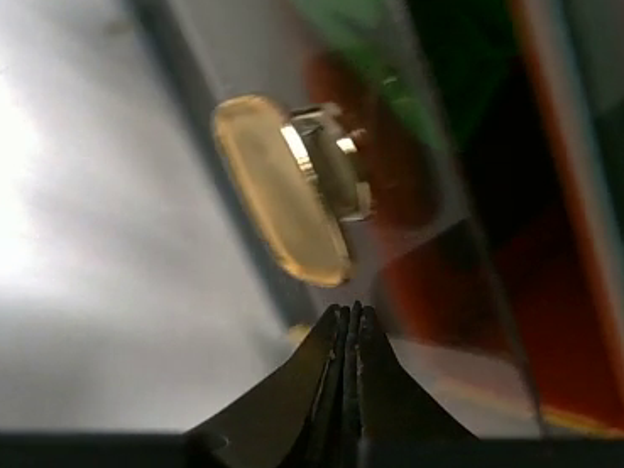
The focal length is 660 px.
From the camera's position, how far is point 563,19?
106mm

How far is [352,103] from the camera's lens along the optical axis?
0.154 meters

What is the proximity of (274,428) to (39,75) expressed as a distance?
0.170 m

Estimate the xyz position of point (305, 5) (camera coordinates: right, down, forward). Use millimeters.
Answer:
(-1, -52, 152)

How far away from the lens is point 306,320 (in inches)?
9.97

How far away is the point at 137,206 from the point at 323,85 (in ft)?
0.327

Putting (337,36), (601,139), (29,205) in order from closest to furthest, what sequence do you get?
1. (601,139)
2. (337,36)
3. (29,205)

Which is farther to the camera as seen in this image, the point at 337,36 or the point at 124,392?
the point at 124,392

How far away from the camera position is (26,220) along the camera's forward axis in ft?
0.698

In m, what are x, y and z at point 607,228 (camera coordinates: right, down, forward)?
(0.055, -0.001, 0.119)

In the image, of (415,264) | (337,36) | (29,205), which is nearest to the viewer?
(337,36)

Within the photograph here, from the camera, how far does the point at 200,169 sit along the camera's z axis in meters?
0.243

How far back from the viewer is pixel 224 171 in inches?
9.62

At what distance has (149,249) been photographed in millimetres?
234

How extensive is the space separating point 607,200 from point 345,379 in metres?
0.059

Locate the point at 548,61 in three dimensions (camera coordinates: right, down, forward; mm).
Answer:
(41, -30, 110)

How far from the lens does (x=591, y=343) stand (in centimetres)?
14.7

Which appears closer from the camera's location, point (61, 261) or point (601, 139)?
point (601, 139)

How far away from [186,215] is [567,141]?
0.507 feet

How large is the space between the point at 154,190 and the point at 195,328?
52 millimetres

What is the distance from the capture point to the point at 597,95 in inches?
4.29

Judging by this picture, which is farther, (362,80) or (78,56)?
(78,56)

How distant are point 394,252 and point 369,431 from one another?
3.91 inches
